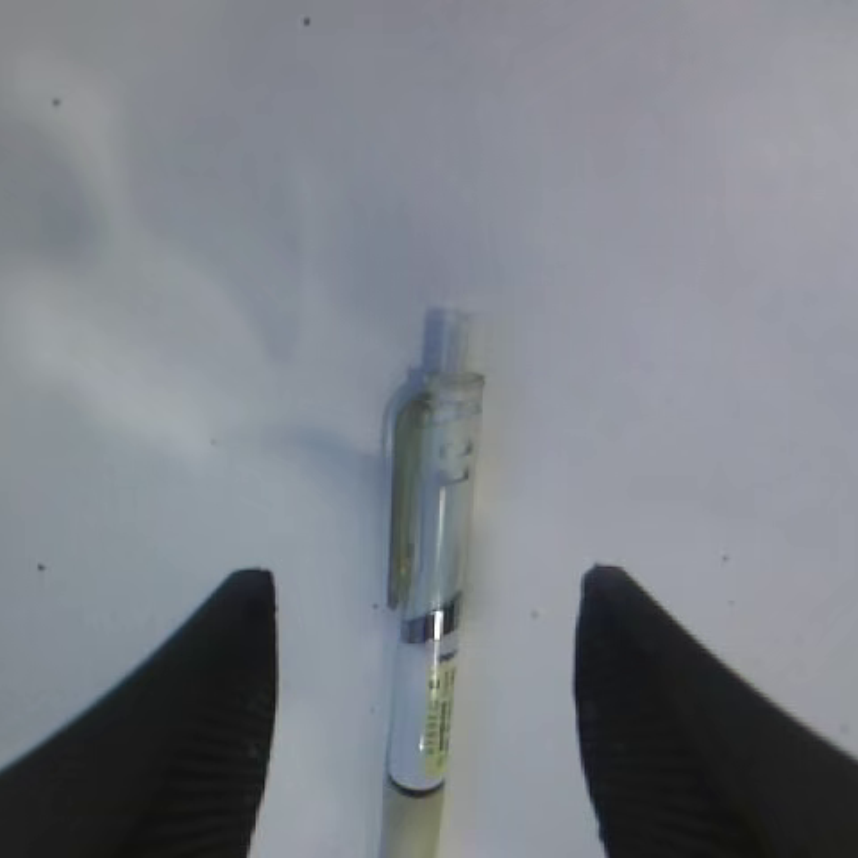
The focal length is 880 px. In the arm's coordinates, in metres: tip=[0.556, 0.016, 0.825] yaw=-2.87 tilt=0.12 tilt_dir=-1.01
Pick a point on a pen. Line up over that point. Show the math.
Pen: at (429, 517)
Spot straight below the gripper: (433, 514)
Error right in the image ~ 0.000 m
Error up in the image ~ -0.001 m
Image right, in the arm's axes = (cos(yaw), sin(yaw)) = (cos(-2.87), sin(-2.87)) = (-0.963, -0.268)
Image up, in the arm's axes = (-sin(yaw), cos(yaw)) = (0.268, -0.963)
Move = error right * image right + error up * image up = 0.000 * (-0.963, -0.268) + (-0.001) * (0.268, -0.963) = (0.000, 0.001) m
New position = tip + move = (0.556, 0.016) + (0.000, 0.001) = (0.556, 0.017) m
Length of the move = sqrt(0.000**2 + 0.001**2) = 0.001 m
Lined up already (within 0.02 m)? 0.001 < 0.02, so yes
